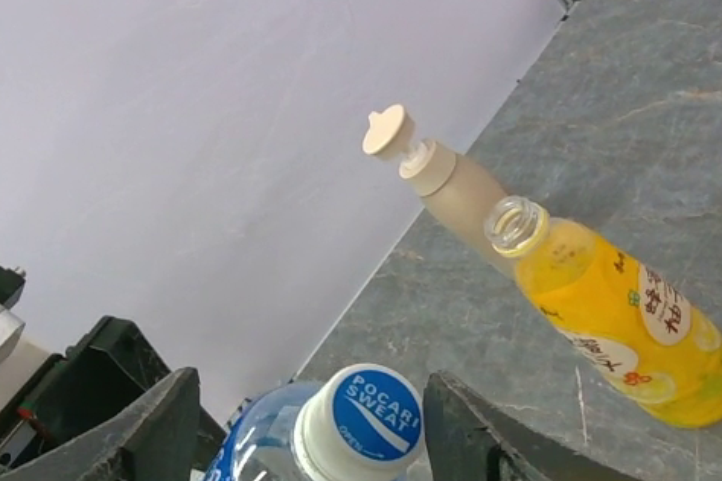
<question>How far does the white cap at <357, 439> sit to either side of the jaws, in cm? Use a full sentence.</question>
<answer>The left/right displacement of the white cap at <357, 439> relative to the tool tip is 1.1 cm to the right.</answer>
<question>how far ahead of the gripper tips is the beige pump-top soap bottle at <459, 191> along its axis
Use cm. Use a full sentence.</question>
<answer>The forward offset of the beige pump-top soap bottle at <459, 191> from the gripper's fingertips along the gripper's pointing direction is 31.4 cm.</answer>
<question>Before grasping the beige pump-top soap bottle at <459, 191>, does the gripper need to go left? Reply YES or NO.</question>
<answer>NO</answer>
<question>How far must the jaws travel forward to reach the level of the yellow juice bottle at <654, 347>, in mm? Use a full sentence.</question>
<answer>The yellow juice bottle at <654, 347> lies ahead of the gripper tips, along the gripper axis, by 110 mm.</answer>
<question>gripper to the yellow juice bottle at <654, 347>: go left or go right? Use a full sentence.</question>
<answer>To line up with the yellow juice bottle at <654, 347>, the gripper must shift right.</answer>
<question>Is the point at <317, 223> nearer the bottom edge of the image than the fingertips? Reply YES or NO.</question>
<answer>NO.</answer>
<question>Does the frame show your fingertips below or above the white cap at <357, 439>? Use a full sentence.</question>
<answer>The fingertips appear above the white cap at <357, 439> in the frame.</answer>
